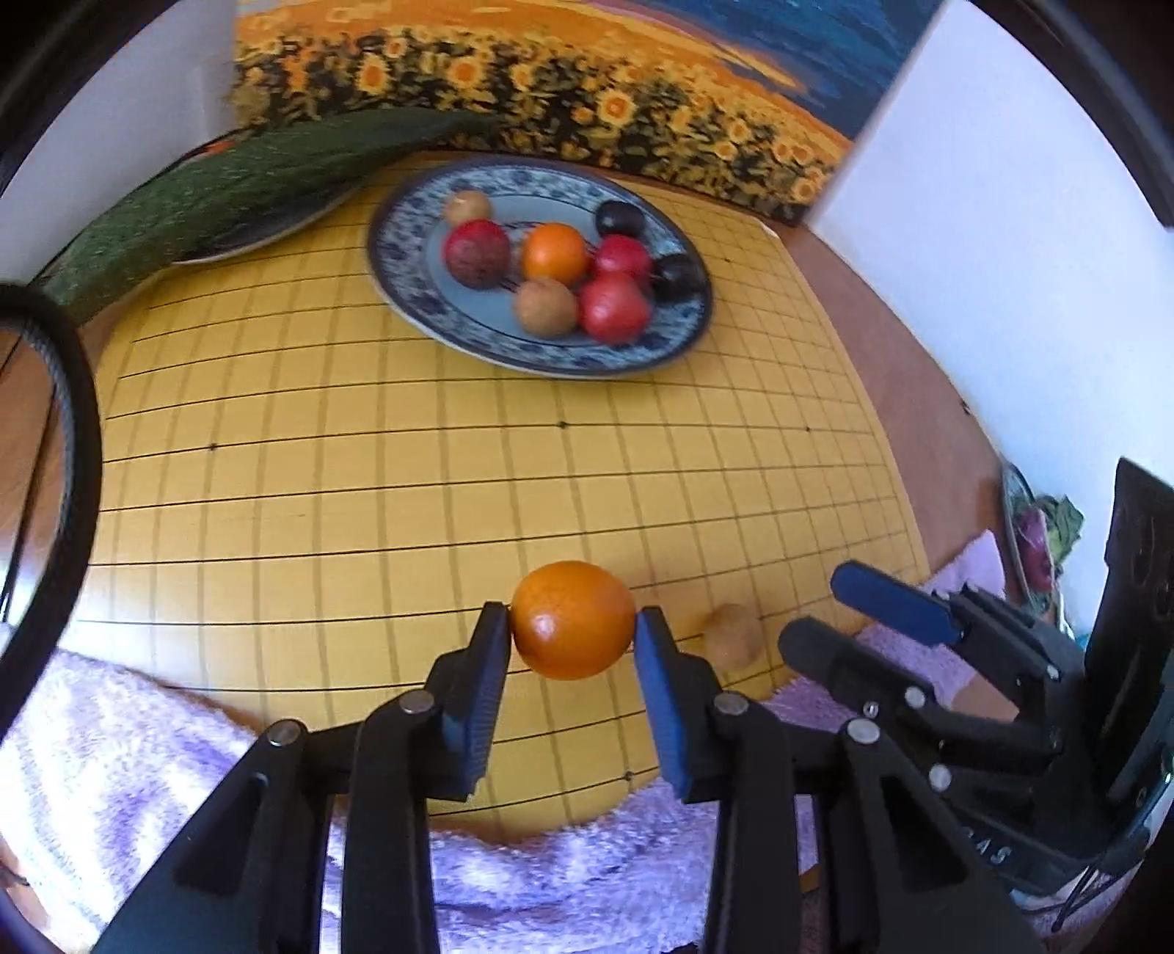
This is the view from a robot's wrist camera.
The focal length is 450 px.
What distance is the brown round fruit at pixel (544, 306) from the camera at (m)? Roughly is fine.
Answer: 0.17 m.
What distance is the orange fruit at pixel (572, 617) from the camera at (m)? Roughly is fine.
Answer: 0.11 m.
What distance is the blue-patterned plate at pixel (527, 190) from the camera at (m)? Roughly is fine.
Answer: 0.22 m.
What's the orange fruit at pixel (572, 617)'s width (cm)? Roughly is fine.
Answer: 3 cm.
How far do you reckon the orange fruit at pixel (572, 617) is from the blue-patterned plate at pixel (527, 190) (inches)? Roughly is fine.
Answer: 10 in.
